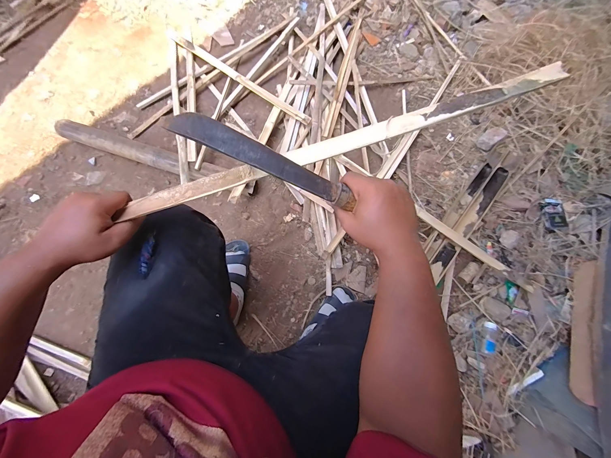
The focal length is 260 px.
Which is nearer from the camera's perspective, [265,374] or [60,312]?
[265,374]

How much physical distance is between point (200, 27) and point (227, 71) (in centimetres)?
36.2

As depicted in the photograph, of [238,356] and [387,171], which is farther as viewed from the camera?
[387,171]

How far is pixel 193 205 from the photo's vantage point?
35.69 inches

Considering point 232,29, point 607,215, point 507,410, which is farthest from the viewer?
point 232,29

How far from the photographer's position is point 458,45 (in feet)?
3.94

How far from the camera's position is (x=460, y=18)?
1.19 m

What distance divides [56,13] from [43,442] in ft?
6.26

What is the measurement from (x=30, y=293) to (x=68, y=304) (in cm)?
64.0

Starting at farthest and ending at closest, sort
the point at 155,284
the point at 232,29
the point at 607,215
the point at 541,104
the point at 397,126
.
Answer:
the point at 232,29
the point at 541,104
the point at 607,215
the point at 155,284
the point at 397,126

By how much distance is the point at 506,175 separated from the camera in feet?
3.07

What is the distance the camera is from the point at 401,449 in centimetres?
25.9

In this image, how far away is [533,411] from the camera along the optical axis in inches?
28.57

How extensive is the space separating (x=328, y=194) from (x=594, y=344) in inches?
34.78

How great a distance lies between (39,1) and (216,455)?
2055 millimetres

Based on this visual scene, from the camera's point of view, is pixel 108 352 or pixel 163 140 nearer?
pixel 108 352

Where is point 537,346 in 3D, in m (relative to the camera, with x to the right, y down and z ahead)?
(0.694, 0.353, 0.773)

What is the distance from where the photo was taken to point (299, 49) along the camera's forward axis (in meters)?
1.15

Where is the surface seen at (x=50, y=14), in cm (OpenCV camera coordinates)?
(-124.2, -104.4, 126.1)

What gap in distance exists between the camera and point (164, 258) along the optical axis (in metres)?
0.41

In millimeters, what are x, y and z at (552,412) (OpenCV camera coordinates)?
(655, 487, 686)

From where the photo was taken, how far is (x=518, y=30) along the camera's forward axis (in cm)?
105.0

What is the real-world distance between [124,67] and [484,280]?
5.501 ft
